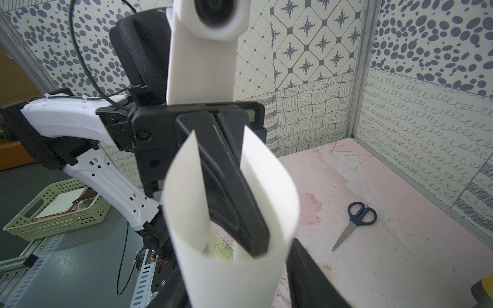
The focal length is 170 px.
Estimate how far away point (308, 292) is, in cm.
6.5
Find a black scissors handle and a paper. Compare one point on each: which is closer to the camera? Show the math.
Black scissors handle: at (355, 217), depth ≈ 47.9 cm
Paper: at (60, 204), depth ≈ 69.0 cm
Comparison: 47.9 < 69.0
Closer: black scissors handle
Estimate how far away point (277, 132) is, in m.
0.744
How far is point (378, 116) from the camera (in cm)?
64.0
